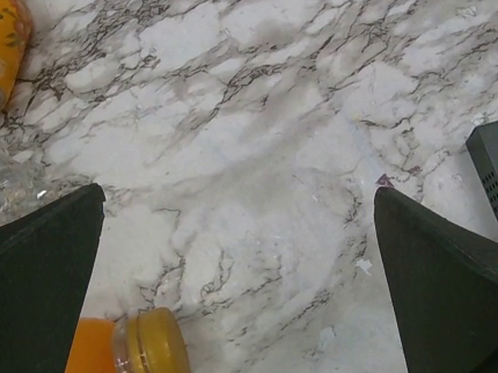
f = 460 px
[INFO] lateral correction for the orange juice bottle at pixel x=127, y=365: left
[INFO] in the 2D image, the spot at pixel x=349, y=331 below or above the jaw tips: below
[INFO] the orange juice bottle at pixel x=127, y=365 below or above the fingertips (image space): below
